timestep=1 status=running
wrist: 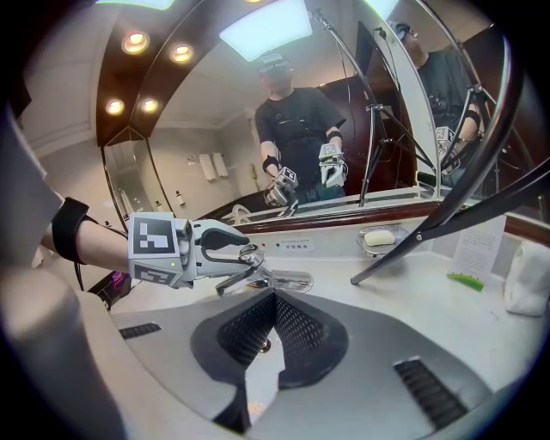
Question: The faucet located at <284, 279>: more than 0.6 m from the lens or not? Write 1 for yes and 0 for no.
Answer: 0

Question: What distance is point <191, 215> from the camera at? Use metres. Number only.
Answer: 1.409

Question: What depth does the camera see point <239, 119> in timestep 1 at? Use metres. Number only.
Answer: 1.602

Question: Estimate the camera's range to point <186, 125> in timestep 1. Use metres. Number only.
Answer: 1.297

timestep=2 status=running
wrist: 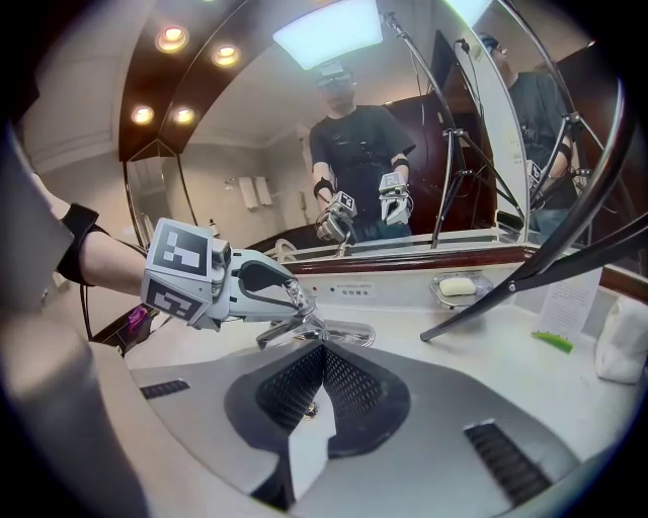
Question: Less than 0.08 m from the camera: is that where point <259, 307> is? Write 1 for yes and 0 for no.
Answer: 0

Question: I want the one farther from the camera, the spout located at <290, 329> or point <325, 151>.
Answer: point <325, 151>

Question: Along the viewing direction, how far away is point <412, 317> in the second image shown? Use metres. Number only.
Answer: 0.286

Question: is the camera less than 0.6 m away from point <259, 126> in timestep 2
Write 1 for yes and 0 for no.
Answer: 0

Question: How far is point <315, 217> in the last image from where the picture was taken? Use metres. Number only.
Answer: 1.917

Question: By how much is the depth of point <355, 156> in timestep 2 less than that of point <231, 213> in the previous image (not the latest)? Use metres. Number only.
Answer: 1.039

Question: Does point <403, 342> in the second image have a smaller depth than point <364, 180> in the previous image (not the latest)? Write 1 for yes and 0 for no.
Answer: 1

